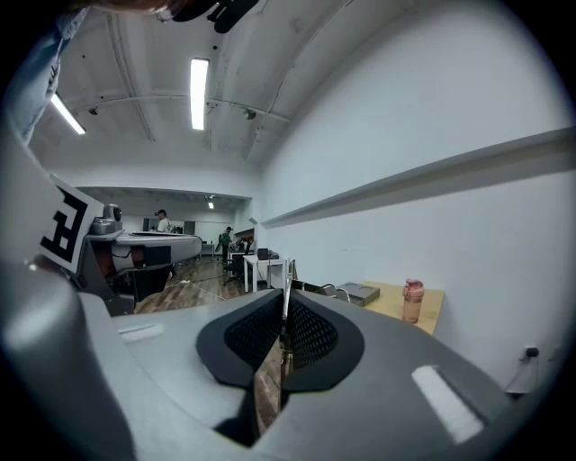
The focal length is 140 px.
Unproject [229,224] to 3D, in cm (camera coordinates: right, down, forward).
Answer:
(-257.6, -15.3, 582.6)

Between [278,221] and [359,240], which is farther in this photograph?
[278,221]

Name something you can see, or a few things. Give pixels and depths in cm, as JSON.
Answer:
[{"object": "grey container", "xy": [357, 291], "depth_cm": 74.6}]

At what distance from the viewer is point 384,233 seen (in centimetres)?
93.4

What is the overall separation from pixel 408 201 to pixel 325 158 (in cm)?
91.5

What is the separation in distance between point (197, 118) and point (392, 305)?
313.7 centimetres

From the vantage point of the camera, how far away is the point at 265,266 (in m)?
3.269

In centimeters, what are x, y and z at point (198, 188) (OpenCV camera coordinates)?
(-214.1, -95.0, 287.0)

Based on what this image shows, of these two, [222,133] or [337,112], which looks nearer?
[337,112]

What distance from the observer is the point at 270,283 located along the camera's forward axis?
9.869 ft

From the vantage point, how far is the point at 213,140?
2.655m

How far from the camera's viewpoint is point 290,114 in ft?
6.366

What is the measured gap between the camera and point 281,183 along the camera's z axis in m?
2.312

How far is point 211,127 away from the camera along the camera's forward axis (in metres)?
2.208

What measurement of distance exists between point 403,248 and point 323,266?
0.910 m

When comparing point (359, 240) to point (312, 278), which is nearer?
point (359, 240)

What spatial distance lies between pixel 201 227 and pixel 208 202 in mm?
1158

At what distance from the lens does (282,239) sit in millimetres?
2587
